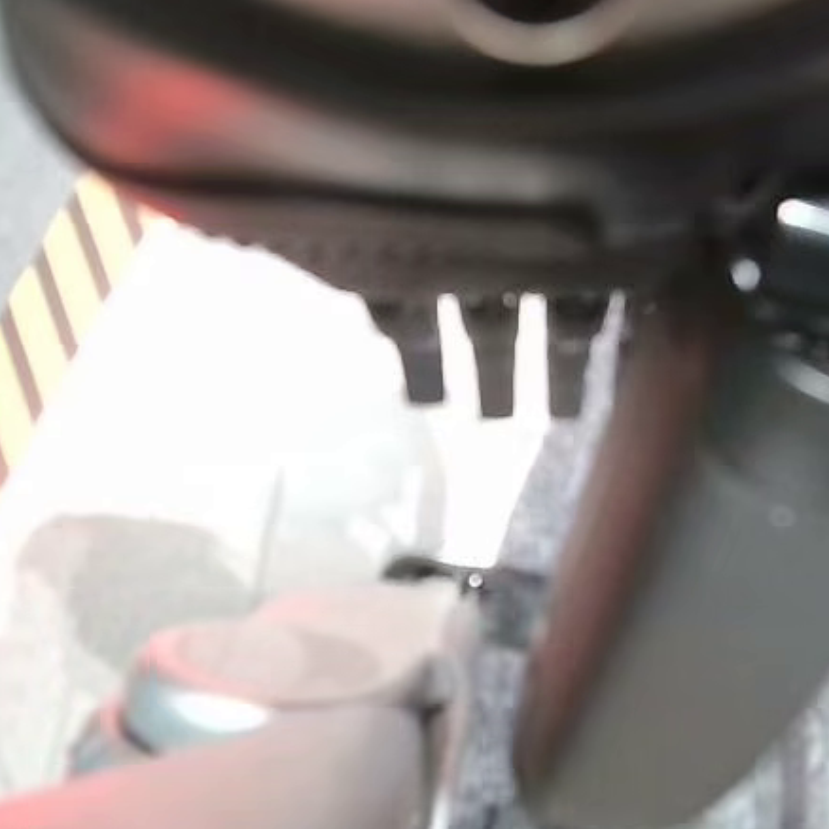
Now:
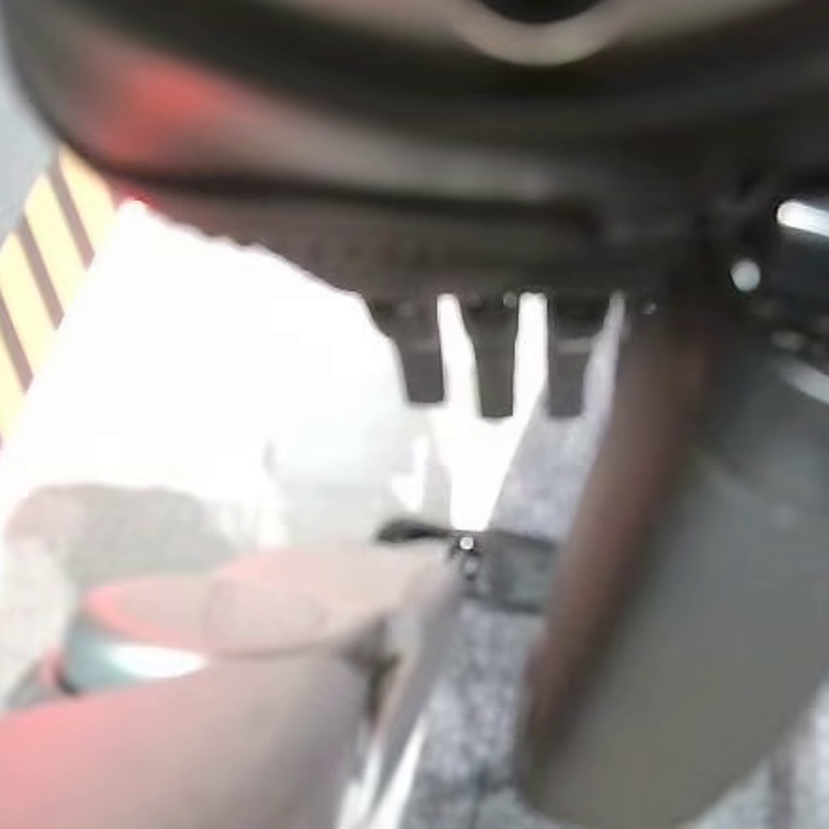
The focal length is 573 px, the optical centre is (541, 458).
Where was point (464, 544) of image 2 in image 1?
[473, 581]
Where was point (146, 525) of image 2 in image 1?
[152, 558]
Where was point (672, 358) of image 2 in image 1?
on the gripper
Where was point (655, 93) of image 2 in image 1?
on the gripper
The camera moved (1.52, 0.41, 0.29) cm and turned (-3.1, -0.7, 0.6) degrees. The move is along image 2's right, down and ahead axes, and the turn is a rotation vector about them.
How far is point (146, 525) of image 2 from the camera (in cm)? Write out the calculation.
Match in image 1: (152, 558)
Lens distortion: small
Corrected for the turn = (152, 558) rotated by (3.1, 0.7, -0.6) degrees = (166, 530)
Shift in x = 166 - 146 = 20 px
Pixels from centre = 166 - 541 = -375 px
Depth = (focal length · move right - pixels from centre · move ahead) / shift = (573 · 1.52 - (-375) · 0.29) / 20 = (870.96 - (-108.75)) / 20 = 979.71 / 20 = 49.0 cm
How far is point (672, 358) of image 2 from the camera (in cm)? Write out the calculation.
Match in image 1: it moves with the camera, so can't triangulate
Estimated depth ≈ 5.7 cm
